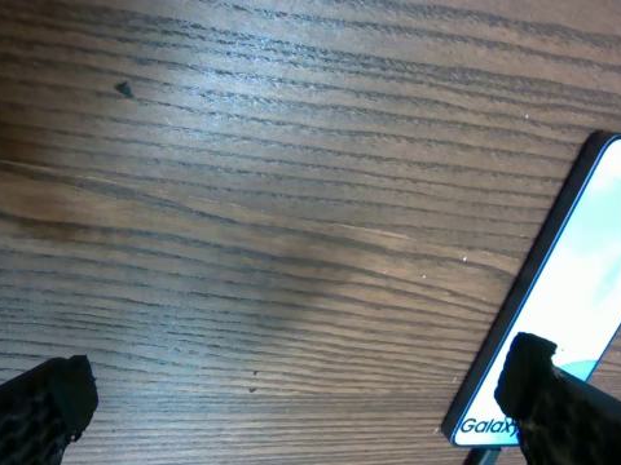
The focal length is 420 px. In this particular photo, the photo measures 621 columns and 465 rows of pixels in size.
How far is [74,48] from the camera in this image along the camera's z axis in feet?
0.325

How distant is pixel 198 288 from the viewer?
13.5cm

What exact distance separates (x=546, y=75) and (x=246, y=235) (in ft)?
0.402

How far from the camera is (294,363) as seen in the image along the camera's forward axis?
0.161 metres

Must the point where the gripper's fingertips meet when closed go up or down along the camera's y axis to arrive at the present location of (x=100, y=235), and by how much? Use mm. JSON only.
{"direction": "up", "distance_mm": 33}

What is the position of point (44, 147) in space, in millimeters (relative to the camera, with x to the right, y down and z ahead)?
(-69, -22, 104)

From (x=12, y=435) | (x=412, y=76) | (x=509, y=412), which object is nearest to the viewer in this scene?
(x=12, y=435)

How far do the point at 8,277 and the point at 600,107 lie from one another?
0.217 meters

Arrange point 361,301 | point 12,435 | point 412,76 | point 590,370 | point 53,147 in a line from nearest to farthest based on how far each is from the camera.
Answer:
1. point 12,435
2. point 53,147
3. point 412,76
4. point 361,301
5. point 590,370

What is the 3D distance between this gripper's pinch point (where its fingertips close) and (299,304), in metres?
0.058

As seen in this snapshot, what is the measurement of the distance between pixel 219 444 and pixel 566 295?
164mm

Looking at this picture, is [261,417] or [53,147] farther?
[261,417]

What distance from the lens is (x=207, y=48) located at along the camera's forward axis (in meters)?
0.110

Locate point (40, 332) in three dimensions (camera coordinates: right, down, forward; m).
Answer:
(-0.081, 0.030, 0.120)

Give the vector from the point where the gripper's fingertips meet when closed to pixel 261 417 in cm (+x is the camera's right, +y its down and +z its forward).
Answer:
(-1.2, 4.0, 7.0)

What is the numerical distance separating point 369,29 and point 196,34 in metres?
0.051

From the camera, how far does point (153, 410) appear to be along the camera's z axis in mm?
145

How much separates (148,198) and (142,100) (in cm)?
2.7

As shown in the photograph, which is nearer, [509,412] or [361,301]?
[509,412]

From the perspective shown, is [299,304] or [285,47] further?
[299,304]

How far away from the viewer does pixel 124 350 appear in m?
0.133

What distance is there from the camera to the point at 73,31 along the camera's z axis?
3.84 inches

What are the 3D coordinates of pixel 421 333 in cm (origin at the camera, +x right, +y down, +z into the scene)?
(4.6, 4.3, 18.1)

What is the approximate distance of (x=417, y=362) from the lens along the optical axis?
7.36 inches

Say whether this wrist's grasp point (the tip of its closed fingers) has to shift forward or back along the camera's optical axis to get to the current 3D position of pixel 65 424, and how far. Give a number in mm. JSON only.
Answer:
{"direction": "back", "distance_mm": 25}

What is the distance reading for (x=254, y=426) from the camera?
0.165m

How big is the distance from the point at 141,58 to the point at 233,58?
0.024 m
